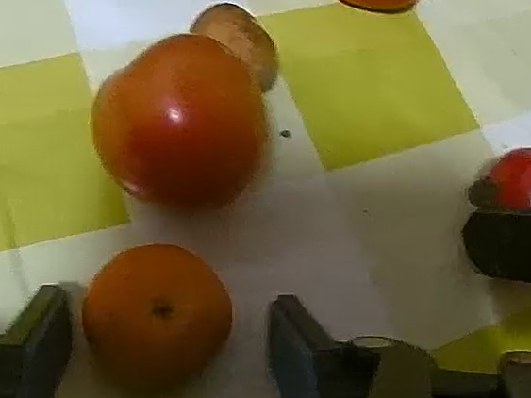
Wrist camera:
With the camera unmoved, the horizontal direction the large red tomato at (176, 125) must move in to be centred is right.
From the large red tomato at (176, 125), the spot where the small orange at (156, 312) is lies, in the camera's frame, 4 mm to the left, 38 mm down and 15 mm back.
